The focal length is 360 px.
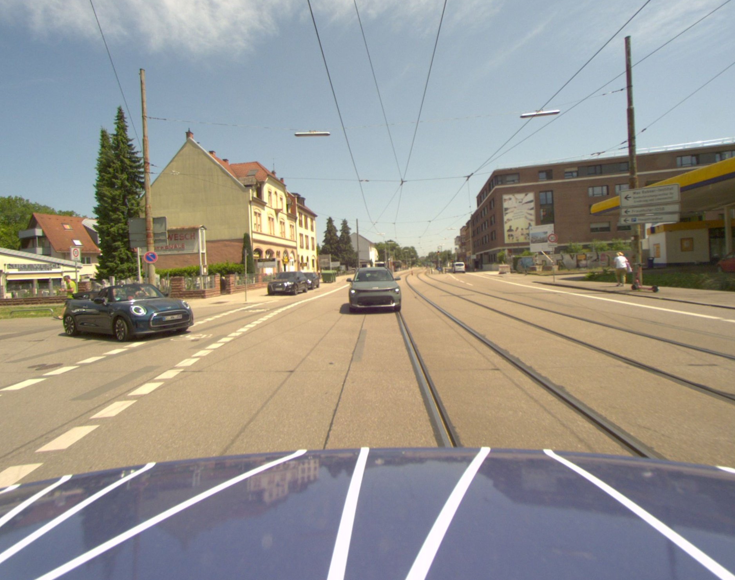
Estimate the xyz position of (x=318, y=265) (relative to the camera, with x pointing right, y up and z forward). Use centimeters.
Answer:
(-886, 464, 6441)

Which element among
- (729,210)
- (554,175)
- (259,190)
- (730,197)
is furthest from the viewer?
(554,175)

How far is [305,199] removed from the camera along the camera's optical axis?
191ft

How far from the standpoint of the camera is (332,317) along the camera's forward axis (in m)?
12.3

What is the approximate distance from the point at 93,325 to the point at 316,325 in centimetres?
563

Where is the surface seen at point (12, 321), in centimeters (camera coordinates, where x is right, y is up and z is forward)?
(-1518, -132, 1528)

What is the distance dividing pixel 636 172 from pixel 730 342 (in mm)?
63138

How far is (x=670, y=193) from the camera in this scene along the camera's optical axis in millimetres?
14679

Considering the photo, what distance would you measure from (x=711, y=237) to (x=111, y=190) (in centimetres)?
5270

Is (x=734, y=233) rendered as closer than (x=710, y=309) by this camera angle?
No

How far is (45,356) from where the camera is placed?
7906mm

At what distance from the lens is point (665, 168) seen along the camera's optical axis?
2126 inches

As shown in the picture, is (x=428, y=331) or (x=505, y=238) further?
(x=505, y=238)

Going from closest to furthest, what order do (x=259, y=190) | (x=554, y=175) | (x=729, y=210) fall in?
1. (x=729, y=210)
2. (x=259, y=190)
3. (x=554, y=175)

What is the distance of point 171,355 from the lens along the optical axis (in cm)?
761

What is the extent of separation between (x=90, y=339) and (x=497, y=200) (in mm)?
61249

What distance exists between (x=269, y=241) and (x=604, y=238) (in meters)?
51.9

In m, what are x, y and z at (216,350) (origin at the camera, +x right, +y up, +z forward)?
(-3.26, -1.30, 7.78)

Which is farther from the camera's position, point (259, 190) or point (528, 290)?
point (259, 190)

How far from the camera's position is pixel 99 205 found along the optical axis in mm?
37302

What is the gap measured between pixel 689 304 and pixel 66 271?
3904 cm

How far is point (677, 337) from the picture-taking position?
7.09 m

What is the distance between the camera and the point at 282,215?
1811 inches
